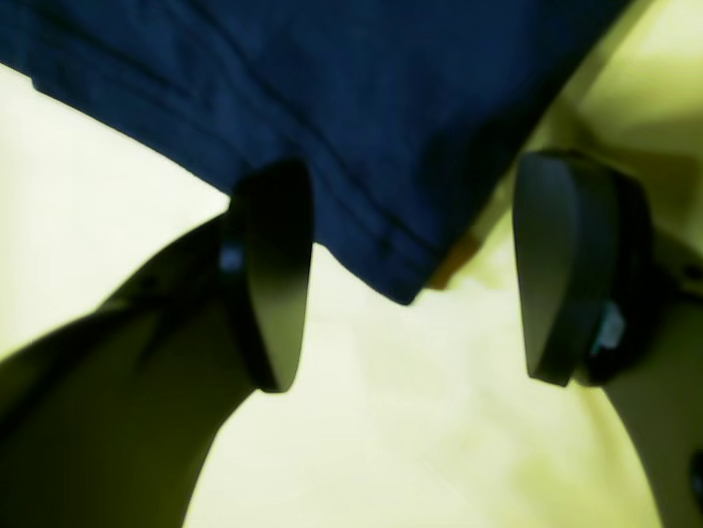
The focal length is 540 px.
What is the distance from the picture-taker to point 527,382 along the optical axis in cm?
17.2

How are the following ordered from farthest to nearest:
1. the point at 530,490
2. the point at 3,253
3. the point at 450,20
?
the point at 3,253 → the point at 530,490 → the point at 450,20

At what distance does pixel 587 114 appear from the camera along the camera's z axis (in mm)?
131

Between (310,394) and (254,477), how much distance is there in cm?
6.1

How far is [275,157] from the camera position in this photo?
17.8cm

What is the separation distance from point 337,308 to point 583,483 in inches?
4.07

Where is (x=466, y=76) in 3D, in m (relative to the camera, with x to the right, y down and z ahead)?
(0.031, -0.050, 0.140)

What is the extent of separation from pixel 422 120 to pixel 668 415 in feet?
0.329

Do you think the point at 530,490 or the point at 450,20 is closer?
the point at 450,20

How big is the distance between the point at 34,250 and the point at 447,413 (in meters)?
0.190

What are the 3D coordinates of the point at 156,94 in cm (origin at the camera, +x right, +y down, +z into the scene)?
(-6.5, -5.8, 19.1)

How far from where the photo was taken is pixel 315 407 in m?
0.218

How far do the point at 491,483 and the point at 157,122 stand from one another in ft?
0.572

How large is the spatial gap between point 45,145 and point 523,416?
20.6cm

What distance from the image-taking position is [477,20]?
134mm

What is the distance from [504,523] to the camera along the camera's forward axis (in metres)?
0.201

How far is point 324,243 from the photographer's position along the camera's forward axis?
0.180 metres

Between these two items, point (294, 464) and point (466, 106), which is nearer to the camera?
point (466, 106)

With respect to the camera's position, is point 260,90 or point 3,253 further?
point 3,253

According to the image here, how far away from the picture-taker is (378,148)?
159 mm

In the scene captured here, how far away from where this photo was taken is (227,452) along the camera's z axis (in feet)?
0.825

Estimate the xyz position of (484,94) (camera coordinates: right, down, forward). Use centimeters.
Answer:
(3.6, -4.5, 14.0)

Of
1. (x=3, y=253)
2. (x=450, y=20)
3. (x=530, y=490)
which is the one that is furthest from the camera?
(x=3, y=253)
